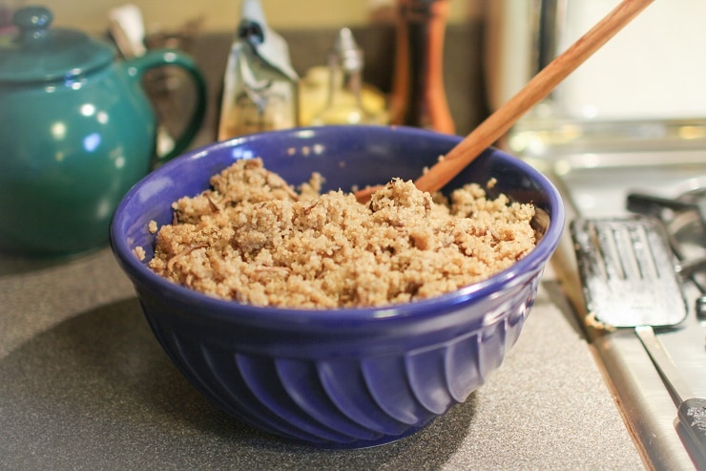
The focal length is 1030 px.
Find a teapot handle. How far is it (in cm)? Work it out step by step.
Location: (197, 79)
Opposite edges: (157, 50), (192, 139)
Apparent size = √((192 - 157)² + (139 - 50)²) = 96 px
True size ≈ 8.0 cm
Depth = focal length · true size / apparent size = 1030 · 8.0 / 96 = 85.8 cm
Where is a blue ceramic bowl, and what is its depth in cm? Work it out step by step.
Location: (336, 344)
Opposite edges: (137, 290), (530, 302)
Apparent size = √((530 - 137)² + (302 - 290)²) = 393 px
True size ≈ 22.7 cm
Depth = focal length · true size / apparent size = 1030 · 22.7 / 393 = 59.5 cm
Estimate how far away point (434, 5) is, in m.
0.933
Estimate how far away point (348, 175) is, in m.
0.757
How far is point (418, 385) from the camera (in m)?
0.595
